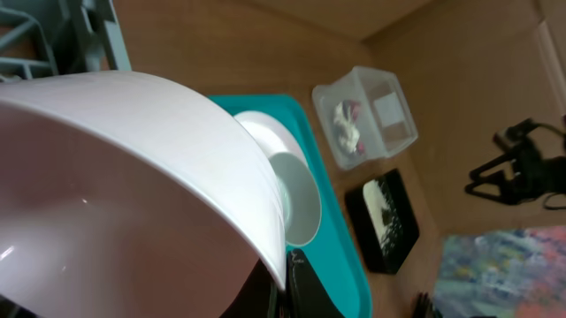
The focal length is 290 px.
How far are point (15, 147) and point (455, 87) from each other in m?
1.09

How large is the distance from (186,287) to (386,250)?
1.993ft

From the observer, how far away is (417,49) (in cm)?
97.7

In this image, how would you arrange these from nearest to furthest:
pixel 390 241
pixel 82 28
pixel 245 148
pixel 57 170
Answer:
pixel 245 148 < pixel 57 170 < pixel 82 28 < pixel 390 241

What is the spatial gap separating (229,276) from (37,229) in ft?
0.26

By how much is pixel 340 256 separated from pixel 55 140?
1.537 feet

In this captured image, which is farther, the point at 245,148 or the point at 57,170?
the point at 57,170

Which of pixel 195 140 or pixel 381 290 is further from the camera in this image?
pixel 381 290

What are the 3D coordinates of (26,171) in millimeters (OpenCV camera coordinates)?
(-96, 4, 106)

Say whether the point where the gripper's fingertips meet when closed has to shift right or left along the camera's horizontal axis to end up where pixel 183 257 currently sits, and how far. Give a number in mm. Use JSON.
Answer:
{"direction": "left", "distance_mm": 47}

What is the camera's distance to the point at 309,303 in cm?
6.0

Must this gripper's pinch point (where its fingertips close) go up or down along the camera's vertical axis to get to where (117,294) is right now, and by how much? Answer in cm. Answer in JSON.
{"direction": "down", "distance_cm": 2.7}

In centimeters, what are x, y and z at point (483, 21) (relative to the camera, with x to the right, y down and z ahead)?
(60.3, -41.8, 85.9)

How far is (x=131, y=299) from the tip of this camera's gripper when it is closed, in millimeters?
82

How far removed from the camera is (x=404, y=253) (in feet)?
2.15

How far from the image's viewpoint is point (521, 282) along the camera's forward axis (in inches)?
38.24

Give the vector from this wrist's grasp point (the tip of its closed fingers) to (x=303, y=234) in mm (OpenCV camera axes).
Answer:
(27, 65, 284)

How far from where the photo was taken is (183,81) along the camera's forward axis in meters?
0.36

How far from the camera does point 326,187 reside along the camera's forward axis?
0.52 metres

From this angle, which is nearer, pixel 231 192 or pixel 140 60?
pixel 231 192

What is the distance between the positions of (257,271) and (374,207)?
0.64m

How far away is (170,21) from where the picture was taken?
1.210 feet

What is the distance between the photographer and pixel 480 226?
99.8 centimetres

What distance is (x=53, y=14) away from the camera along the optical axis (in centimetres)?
22.1

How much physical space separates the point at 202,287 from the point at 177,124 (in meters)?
0.09

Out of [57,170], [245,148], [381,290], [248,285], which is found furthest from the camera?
[381,290]

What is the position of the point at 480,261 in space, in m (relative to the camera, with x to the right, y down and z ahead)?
(0.712, 0.370, 1.030)
